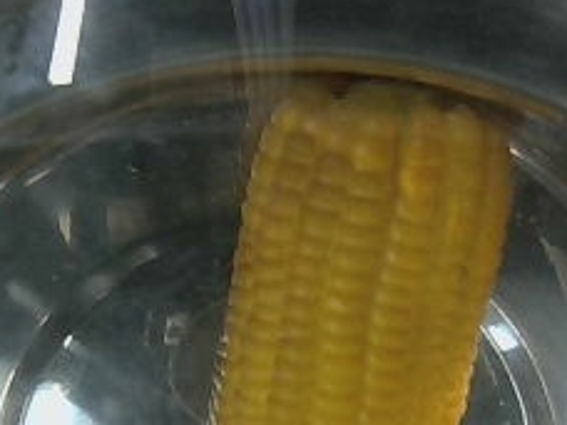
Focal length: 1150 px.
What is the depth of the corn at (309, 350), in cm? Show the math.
Actual size ≈ 4.7 cm
Edges: (225, 335), (467, 379)
Apparent size = √((467 - 225)² + (379 - 335)²) = 246 px
Depth = focal length × actual size / apparent size = 1150 × 4.7 / 246 = 22.0 cm
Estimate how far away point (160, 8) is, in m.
0.174
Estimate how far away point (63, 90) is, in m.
0.177
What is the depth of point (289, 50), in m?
0.183
